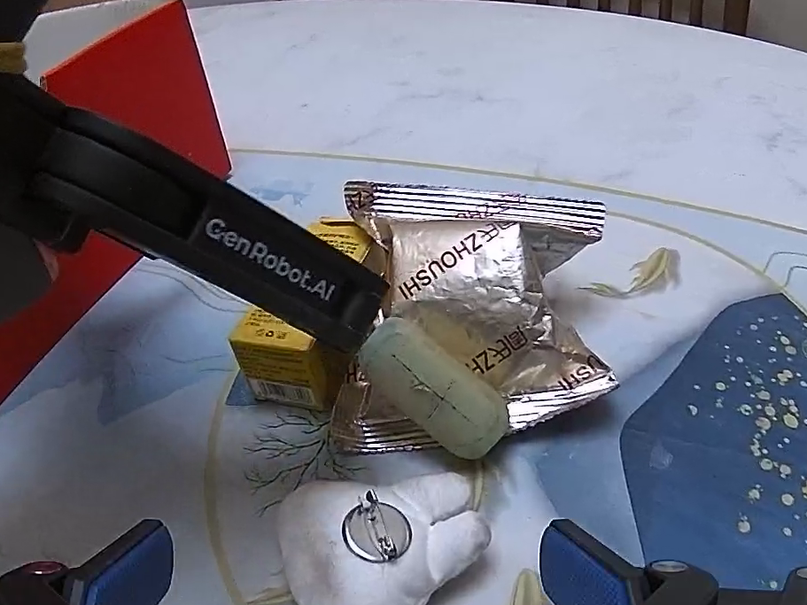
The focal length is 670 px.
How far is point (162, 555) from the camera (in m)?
0.119
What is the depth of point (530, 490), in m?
0.196
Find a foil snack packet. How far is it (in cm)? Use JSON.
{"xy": [477, 275], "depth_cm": 20.4}
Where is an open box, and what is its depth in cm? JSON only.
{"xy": [150, 83], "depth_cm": 28.0}
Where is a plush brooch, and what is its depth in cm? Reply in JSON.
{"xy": [372, 568], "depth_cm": 15.9}
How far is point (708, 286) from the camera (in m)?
0.244
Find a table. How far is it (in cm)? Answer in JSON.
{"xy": [452, 73], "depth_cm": 41.2}
